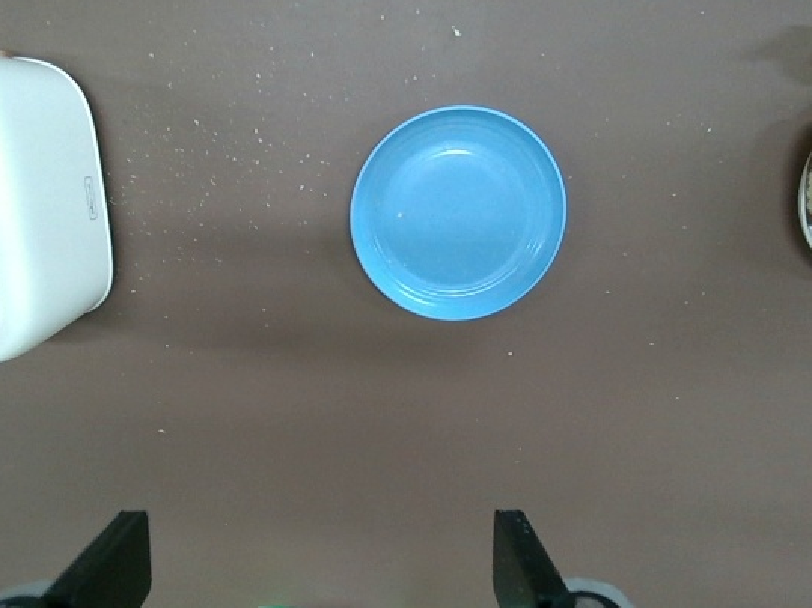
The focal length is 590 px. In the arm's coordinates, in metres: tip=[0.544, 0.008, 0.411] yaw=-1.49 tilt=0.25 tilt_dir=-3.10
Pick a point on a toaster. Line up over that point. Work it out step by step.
Toaster: pixel (24, 190)
Spot straight below the gripper: (351, 227)
Gap right in the image ≈ -0.226 m
Gap up in the image ≈ 0.057 m
Image right, in the arm's axes = (cos(yaw), sin(yaw)) = (cos(-1.49), sin(-1.49)) = (0.081, -0.997)
Image up, in the arm's axes = (-sin(yaw), cos(yaw)) = (0.997, 0.081)
Move = gap right * image right + gap up * image up = -0.226 * (0.081, -0.997) + 0.057 * (0.997, 0.081) = (0.039, 0.230) m
New position = tip + move = (0.544, 0.008) + (0.039, 0.230) = (0.583, 0.238) m
Distance to move = sqrt(0.039^2 + 0.230^2) = 0.233 m
Lined up already (within 0.02 m)? 0.233 >= 0.02, so no
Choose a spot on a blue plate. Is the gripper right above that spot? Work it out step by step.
Blue plate: pixel (458, 212)
Spot straight below the gripper: (351, 227)
Gap right in the image ≈ 0.101 m
Gap up in the image ≈ 0.008 m
Image right, in the arm's axes = (cos(yaw), sin(yaw)) = (cos(-1.49), sin(-1.49)) = (0.081, -0.997)
Image up, in the arm's axes = (-sin(yaw), cos(yaw)) = (0.997, 0.081)
Move = gap right * image right + gap up * image up = 0.101 * (0.081, -0.997) + 0.008 * (0.997, 0.081) = (0.016, -0.100) m
New position = tip + move = (0.544, 0.008) + (0.016, -0.100) = (0.560, -0.092) m
Distance to move = sqrt(0.016^2 + (-0.100)^2) = 0.101 m
Lined up (within 0.02 m)? 0.101 >= 0.02, so no
